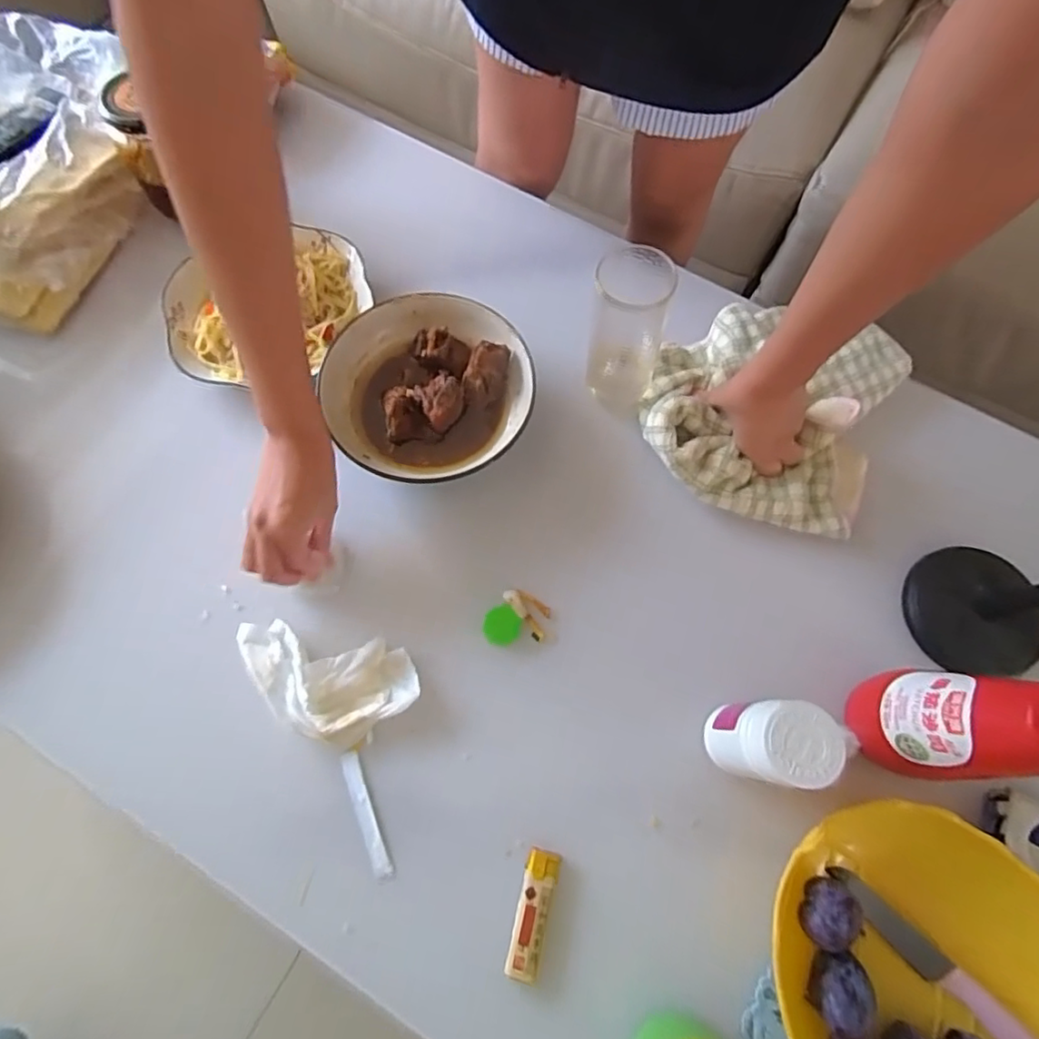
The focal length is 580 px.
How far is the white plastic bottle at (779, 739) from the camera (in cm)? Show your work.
Edges: (704, 724), (853, 754)
Real size: about 10.8 cm
Apparent size = sqrt((853 - 704)^2 + (754 - 724)^2) = 152 px
Depth = focal length * real size / apparent size = 580 * 10.8 / 152 = 41.2 cm
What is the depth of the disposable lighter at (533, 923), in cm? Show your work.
Edges: (546, 850), (517, 981)
Real size: about 9.6 cm
Apparent size = sqrt((546 - 517)^2 + (981 - 850)^2) = 134 px
Depth = focal length * real size / apparent size = 580 * 9.6 / 134 = 41.6 cm
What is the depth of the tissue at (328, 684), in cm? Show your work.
Edges: (240, 654), (420, 690)
Real size: about 14.4 cm
Apparent size = sqrt((420 - 240)^2 + (690 - 654)^2) = 184 px
Depth = focal length * real size / apparent size = 580 * 14.4 / 184 = 45.4 cm
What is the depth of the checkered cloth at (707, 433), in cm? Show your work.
Edges: (641, 397), (865, 480)
Real size: about 22.1 cm
Apparent size = sqrt((865 - 641)^2 + (480 - 397)^2) = 239 px
Depth = focal length * real size / apparent size = 580 * 22.1 / 239 = 53.6 cm
